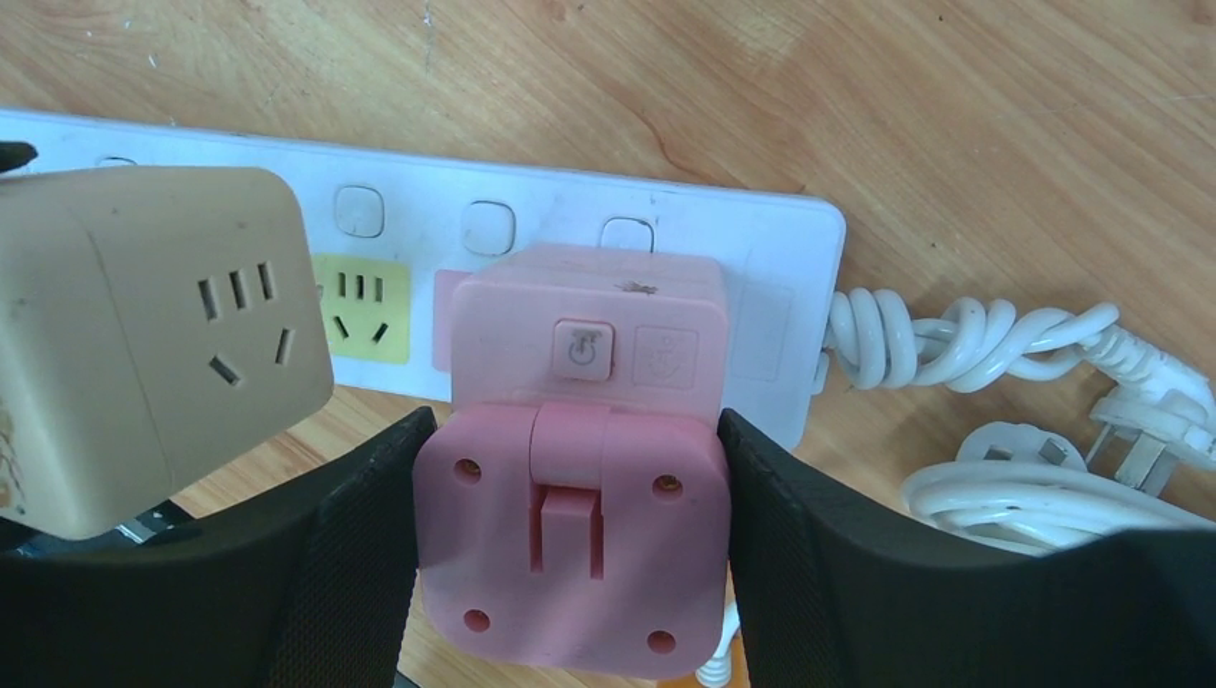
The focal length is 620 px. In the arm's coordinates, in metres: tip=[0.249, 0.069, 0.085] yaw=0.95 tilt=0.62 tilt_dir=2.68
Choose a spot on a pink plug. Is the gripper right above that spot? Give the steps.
Pink plug: pixel (571, 486)
Spot straight below the gripper: (577, 421)
Offset right in the image ≈ 0.003 m
Offset up in the image ≈ -0.003 m
Image right, in the arm's axes = (cos(yaw), sin(yaw)) = (cos(0.95), sin(0.95)) = (0.582, 0.813)
Image up, in the arm's axes = (-sin(yaw), cos(yaw)) = (-0.813, 0.582)
Move = offset right · image right + offset up · image up = 0.003 · (0.582, 0.813) + (-0.003) · (-0.813, 0.582) = (0.004, 0.001) m
Target = tip + move = (0.249, 0.069) + (0.004, 0.001) = (0.253, 0.070) m
Length of the move = √(0.004² + 0.001²) = 0.004 m
Lined up (within 0.02 m)? 0.004 < 0.02, so yes
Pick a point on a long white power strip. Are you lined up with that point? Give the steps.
Long white power strip: pixel (432, 214)
Spot straight below the gripper: (577, 421)
Offset right in the image ≈ -0.051 m
Offset up in the image ≈ 0.047 m
Image right, in the arm's axes = (cos(yaw), sin(yaw)) = (cos(0.95), sin(0.95)) = (0.582, 0.813)
Image up, in the arm's axes = (-sin(yaw), cos(yaw)) = (-0.813, 0.582)
Move = offset right · image right + offset up · image up = -0.051 · (0.582, 0.813) + 0.047 · (-0.813, 0.582) = (-0.068, -0.014) m
Target = tip + move = (0.249, 0.069) + (-0.068, -0.014) = (0.181, 0.055) m
Length of the move = √((-0.068)² + (-0.014)²) = 0.069 m
Lined up (within 0.02 m)? 0.069 ≥ 0.02, so no
